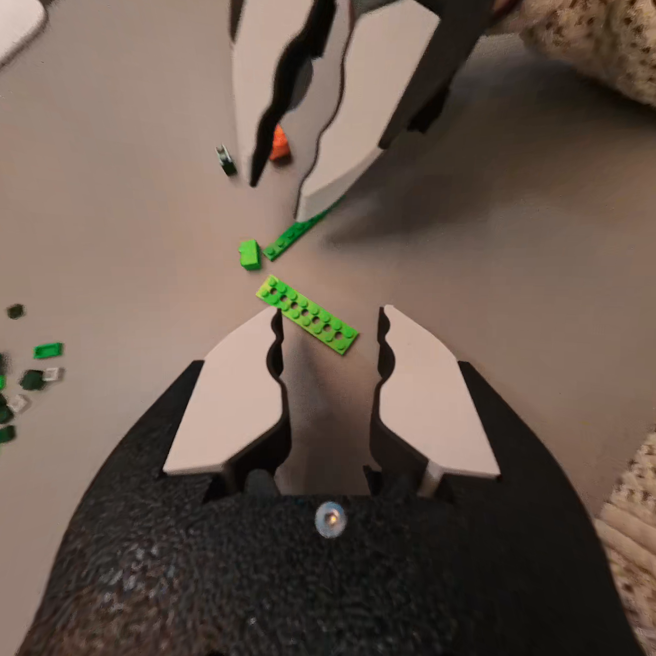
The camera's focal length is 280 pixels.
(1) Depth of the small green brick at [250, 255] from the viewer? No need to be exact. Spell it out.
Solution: seventeen centimetres
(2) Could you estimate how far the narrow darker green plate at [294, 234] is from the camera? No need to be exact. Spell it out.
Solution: seventeen centimetres
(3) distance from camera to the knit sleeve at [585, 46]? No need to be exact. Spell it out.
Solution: fifteen centimetres
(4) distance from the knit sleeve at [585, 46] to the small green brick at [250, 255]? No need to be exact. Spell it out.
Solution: twenty-two centimetres
